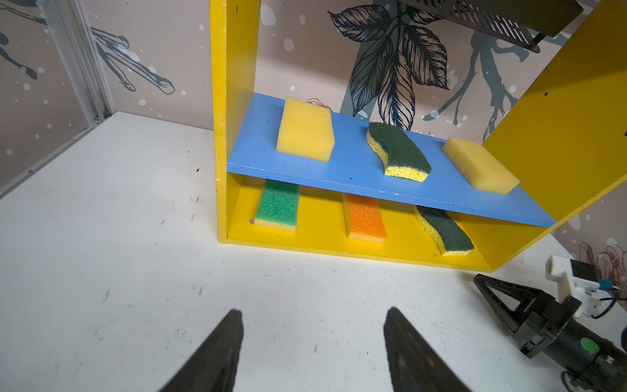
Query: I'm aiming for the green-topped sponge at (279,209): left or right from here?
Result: left
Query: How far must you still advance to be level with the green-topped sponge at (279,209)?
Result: about 10 inches
